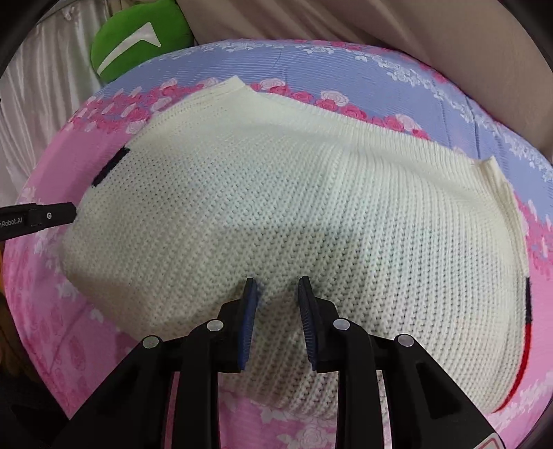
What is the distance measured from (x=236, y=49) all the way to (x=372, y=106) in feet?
0.82

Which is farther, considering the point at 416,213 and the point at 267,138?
the point at 267,138

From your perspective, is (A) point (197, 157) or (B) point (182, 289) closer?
(B) point (182, 289)

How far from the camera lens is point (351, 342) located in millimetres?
66

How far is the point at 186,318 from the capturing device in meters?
0.11

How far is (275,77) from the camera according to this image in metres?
0.24

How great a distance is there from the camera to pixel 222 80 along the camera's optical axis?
0.804ft

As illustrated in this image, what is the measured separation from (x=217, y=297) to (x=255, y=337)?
1.23 inches

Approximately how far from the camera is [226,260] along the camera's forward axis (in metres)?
0.12

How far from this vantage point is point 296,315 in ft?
0.35

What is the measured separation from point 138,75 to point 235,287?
1.635 feet

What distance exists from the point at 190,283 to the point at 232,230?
40 millimetres

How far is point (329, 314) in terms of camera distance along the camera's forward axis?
0.09 m

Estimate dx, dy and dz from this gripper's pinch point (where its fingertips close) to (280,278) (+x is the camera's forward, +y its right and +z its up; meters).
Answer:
(-0.014, 0.000, 0.010)

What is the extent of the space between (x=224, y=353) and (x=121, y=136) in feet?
1.04

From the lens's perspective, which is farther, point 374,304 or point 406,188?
point 406,188

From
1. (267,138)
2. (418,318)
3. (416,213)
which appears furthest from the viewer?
(267,138)

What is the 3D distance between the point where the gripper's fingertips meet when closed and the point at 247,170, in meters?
0.08

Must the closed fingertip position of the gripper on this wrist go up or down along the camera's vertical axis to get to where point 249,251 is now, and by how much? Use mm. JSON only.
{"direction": "up", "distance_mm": 23}

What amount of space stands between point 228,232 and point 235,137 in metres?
0.09

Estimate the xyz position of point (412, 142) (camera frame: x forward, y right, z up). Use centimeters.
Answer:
(17.4, 13.8, 8.8)

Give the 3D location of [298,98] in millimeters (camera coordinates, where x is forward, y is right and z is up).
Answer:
(219, 24, 154)

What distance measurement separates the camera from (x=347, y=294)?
0.352ft

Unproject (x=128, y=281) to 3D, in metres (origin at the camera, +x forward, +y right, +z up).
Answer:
(0.114, -0.099, -0.035)

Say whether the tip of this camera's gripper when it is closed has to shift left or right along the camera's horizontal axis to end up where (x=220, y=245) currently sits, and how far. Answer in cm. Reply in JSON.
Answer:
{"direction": "left", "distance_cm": 3.5}

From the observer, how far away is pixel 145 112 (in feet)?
0.79

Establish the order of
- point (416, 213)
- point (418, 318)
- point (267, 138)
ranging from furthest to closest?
point (267, 138), point (416, 213), point (418, 318)
